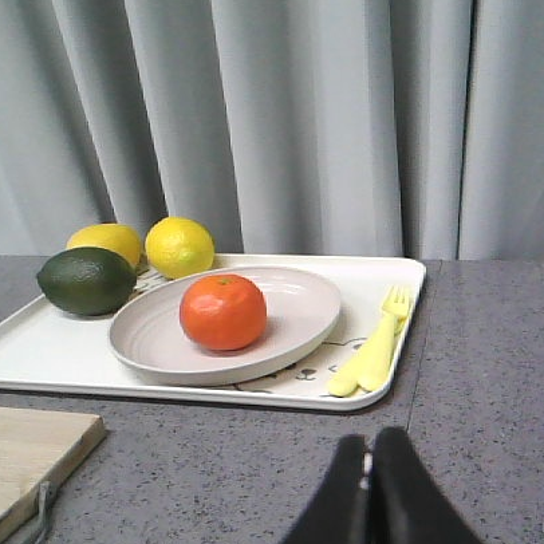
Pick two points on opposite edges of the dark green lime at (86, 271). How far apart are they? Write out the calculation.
Real size ≈ 6.4 cm
Opposite edges: (86, 247), (86, 315)
Size in pixels = 315 − 247 = 68 px
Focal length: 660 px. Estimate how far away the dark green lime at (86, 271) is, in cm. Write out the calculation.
Depth = focal length × real size ÷ size in pixels = 660 × 6.4 ÷ 68 = 62.1 cm
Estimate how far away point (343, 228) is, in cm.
73.7
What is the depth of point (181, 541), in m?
0.372
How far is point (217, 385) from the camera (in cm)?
50.4
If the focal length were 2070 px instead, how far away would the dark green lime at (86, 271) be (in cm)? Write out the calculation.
Depth = focal length × real size ÷ size in pixels = 2070 × 6.4 ÷ 68 = 194.8 cm
